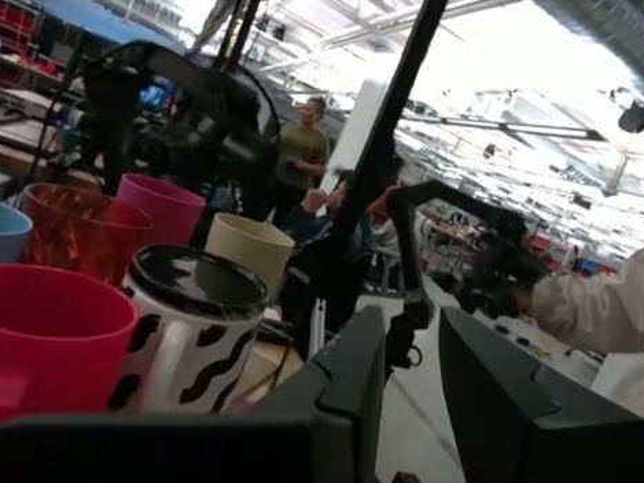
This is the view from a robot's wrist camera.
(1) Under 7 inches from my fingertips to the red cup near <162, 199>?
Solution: No
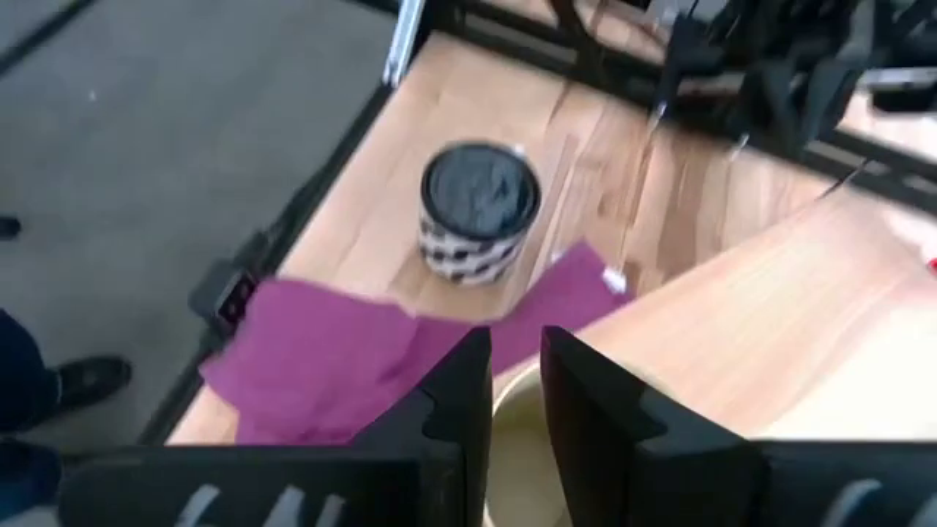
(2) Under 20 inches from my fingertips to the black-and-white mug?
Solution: Yes
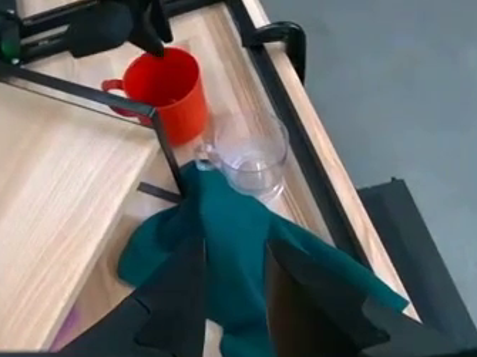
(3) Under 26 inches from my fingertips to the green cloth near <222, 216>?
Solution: Yes
